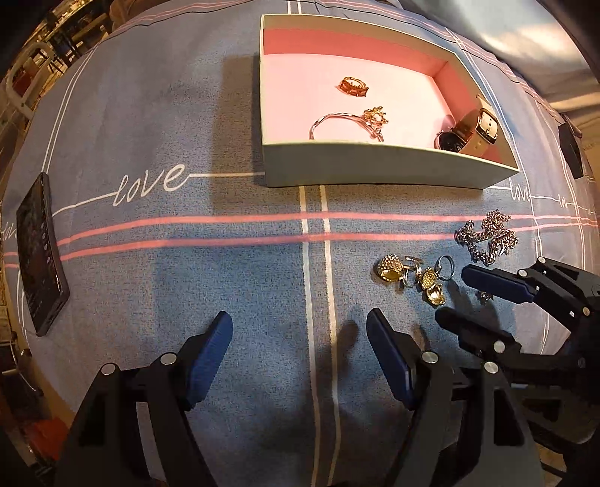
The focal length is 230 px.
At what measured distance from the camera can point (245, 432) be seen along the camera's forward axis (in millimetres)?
112

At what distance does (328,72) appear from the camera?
0.157 metres

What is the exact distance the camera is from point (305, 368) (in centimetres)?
12.5

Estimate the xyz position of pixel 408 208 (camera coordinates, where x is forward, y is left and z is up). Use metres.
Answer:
(0.149, -0.077, 0.031)

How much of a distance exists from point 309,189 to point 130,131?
16.1cm

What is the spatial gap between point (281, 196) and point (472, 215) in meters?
0.161

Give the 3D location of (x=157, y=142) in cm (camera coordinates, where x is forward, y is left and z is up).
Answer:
(13.4, 10.6, 8.2)

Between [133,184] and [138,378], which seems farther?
[133,184]

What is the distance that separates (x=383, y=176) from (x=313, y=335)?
0.355 feet

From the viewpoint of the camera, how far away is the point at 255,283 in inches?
5.15

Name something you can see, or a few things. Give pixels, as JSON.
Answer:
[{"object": "flat black phone", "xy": [41, 254]}]

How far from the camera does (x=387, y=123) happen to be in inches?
6.12

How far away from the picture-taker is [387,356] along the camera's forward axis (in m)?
0.085

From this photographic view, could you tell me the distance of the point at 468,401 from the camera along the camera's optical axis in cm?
5.6

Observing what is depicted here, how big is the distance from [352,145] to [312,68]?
128mm

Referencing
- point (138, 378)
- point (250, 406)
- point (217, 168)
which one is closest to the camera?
point (138, 378)

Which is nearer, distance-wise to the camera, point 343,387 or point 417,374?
point 417,374

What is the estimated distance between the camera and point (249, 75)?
5.81 inches
